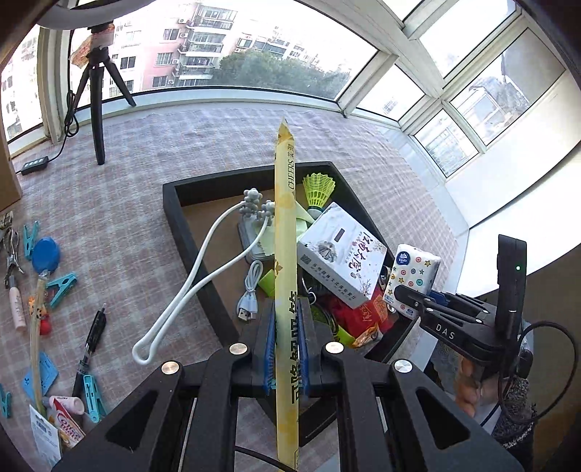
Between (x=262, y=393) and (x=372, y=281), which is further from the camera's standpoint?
(x=372, y=281)

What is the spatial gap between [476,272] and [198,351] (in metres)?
0.88

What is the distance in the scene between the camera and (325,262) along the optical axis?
263 mm

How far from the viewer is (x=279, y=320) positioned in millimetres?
107

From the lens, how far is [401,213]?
0.57 m

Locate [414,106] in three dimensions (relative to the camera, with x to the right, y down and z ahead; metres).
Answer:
(0.767, -0.837, 0.983)

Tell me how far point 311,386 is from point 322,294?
217mm

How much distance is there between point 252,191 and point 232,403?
231 mm

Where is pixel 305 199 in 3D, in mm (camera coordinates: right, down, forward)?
(33, -84, 396)

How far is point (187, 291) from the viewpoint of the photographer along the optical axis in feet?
0.65

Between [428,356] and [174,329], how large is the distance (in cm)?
50.0

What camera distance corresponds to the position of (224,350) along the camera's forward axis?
77 mm

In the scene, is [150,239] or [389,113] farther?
[389,113]

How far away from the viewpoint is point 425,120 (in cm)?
102.6

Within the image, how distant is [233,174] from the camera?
0.29 meters

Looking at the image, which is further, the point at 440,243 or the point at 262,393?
the point at 440,243

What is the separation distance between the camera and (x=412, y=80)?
0.72 metres

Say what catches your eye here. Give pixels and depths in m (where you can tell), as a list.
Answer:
- checked tabletop [127,218]: 0.238 m
- black pen [93,334]
- long yellow straw packet [285,225]: 0.117 m
- blue round lid [46,254]
- black tripod [98,94]
